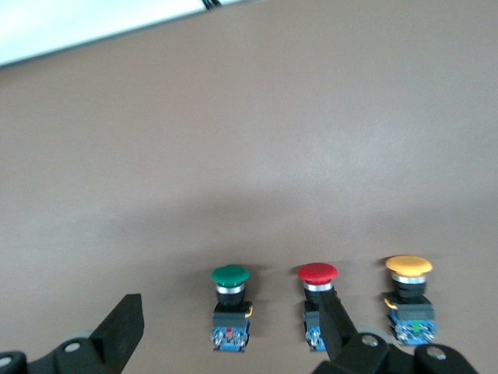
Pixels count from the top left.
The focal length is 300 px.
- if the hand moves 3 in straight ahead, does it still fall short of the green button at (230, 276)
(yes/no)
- Yes
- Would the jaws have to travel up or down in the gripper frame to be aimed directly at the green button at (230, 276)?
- Down
